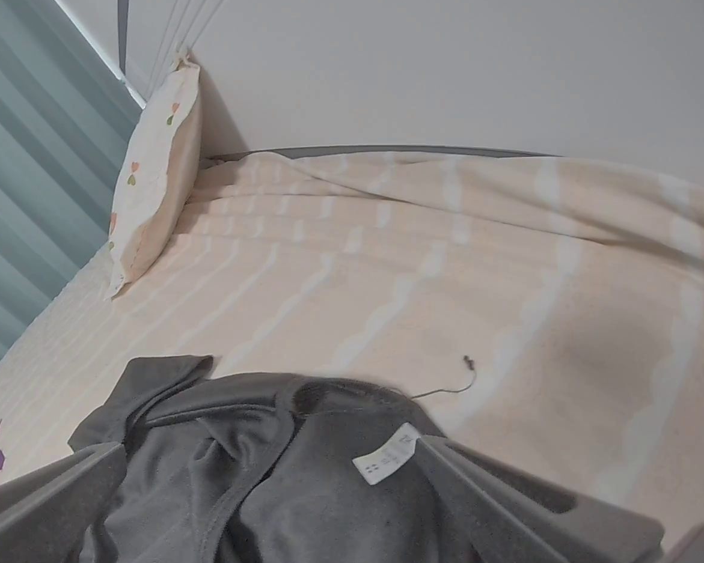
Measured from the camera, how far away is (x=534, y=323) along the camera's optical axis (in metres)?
0.16

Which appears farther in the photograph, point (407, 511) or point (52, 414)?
point (52, 414)

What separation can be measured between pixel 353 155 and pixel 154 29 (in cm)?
46.0

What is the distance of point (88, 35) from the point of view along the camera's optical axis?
778 millimetres

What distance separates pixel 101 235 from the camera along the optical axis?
1.13 meters

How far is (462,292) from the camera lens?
0.646 ft

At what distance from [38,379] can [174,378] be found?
19.09 inches

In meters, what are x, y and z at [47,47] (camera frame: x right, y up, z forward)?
(-1.174, 1.041, 0.700)

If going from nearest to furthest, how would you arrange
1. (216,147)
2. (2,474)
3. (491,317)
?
(491,317) → (2,474) → (216,147)

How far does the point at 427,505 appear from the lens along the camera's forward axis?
0.385 ft

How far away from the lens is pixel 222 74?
0.39 meters

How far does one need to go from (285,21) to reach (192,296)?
1.022 feet

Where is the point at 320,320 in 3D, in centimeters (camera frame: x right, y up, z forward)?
(-2.2, -2.9, 22.8)

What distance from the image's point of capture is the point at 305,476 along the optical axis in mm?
139

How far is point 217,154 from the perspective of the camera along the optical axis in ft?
2.22

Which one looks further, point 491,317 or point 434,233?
point 434,233

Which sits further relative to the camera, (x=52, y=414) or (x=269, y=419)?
(x=52, y=414)

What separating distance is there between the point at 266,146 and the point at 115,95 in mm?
1165

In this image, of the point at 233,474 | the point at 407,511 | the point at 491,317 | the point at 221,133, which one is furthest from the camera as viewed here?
the point at 221,133

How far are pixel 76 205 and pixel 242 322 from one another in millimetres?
1391

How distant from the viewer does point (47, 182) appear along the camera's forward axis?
0.89 metres

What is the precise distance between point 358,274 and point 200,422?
159 mm

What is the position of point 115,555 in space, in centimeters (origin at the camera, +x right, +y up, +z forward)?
(-14.0, -18.3, 11.9)
